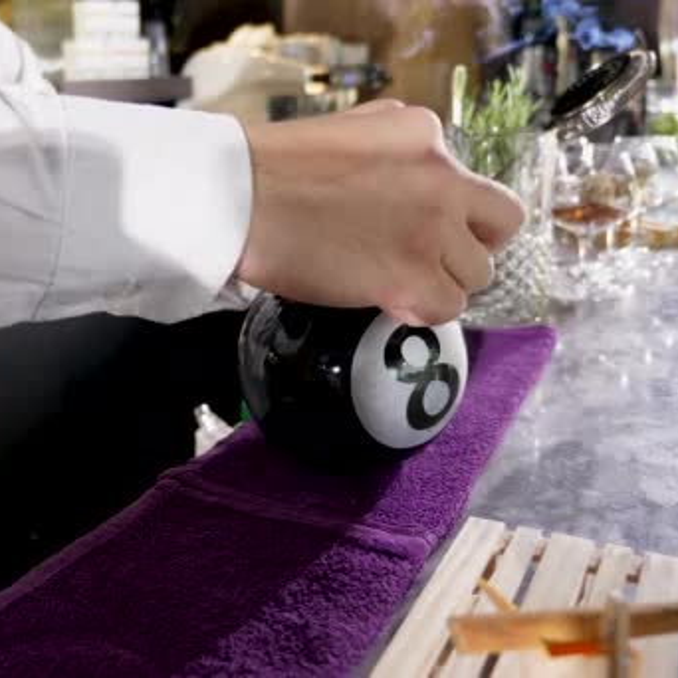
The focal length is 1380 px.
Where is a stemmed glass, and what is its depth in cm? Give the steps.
Position in the image: (593, 217)
Edge pixels: (589, 298), (595, 143)
Size in the image = √((595 − 589)² + (298 − 143)²) = 155 px
Real size ≈ 12.0 cm
Distance = focal length × real size / size in the image = 1380 × 12.0 / 155 = 106.8 cm
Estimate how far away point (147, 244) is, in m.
0.543
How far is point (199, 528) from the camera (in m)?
0.605
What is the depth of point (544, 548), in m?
0.562
